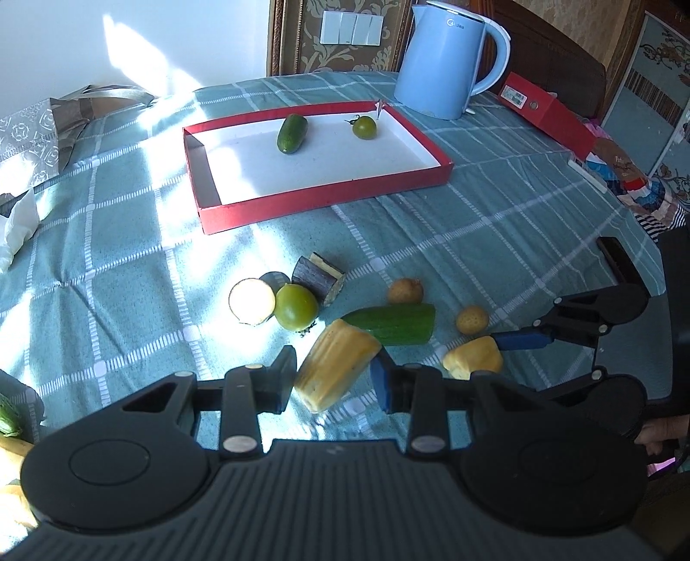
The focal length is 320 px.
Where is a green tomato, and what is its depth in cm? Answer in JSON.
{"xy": [296, 312], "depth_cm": 23.6}
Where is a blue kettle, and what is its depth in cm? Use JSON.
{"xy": [437, 77], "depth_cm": 49.5}
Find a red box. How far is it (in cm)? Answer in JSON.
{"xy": [525, 98], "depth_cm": 61.6}
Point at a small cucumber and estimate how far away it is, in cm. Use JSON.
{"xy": [293, 131], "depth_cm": 37.8}
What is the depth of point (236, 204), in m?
0.281
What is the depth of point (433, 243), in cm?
33.4
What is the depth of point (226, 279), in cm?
27.3
